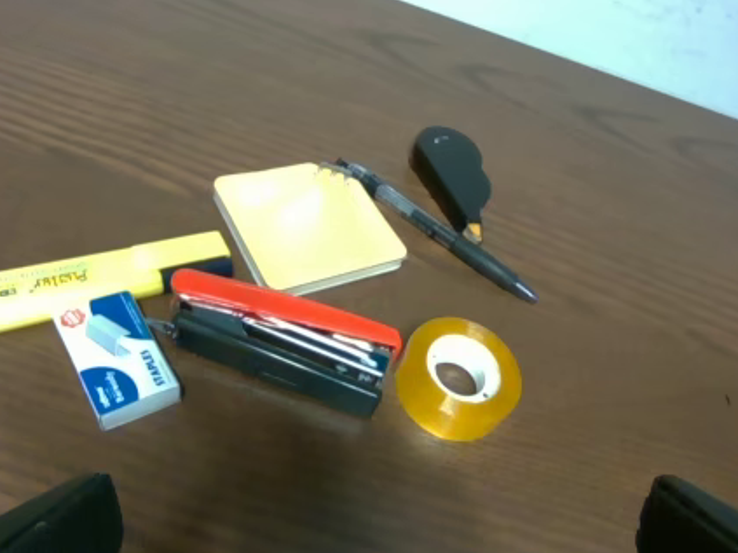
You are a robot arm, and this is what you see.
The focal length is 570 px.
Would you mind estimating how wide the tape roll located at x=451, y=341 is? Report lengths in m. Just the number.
0.054
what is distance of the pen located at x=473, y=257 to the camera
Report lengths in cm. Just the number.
32.3
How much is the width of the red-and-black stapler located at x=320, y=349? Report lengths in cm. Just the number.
3.8
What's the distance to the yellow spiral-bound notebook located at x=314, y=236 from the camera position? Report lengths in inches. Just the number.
11.6
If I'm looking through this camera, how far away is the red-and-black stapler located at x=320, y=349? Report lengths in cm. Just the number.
24.3
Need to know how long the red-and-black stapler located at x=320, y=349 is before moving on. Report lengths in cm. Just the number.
9.5
